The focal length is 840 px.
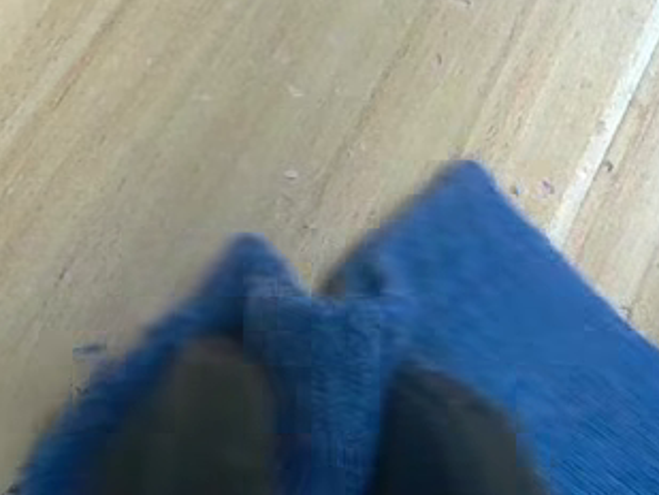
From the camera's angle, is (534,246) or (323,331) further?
(534,246)

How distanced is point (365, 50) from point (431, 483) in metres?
0.084

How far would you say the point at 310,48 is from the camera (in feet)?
0.452

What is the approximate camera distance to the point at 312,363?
0.084 meters

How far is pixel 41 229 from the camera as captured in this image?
0.120m

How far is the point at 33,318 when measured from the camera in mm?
115

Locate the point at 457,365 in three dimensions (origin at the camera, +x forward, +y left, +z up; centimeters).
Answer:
(11.1, -1.7, -1.6)

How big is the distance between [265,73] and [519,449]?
7.8 cm

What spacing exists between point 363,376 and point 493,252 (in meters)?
0.040

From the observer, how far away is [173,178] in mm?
126

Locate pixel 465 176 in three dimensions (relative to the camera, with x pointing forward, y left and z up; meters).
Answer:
(0.133, -0.021, 0.011)

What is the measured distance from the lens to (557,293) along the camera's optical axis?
0.392 ft

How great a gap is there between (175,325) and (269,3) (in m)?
0.057

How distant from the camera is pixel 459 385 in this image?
0.088 m

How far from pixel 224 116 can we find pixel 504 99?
0.045 m

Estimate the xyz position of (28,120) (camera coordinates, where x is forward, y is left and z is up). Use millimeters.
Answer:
(125, 45, 19)

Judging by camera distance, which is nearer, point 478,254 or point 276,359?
point 276,359

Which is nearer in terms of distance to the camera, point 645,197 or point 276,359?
point 276,359

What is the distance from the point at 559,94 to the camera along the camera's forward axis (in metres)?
0.143

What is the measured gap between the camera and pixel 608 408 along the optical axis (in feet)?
0.372
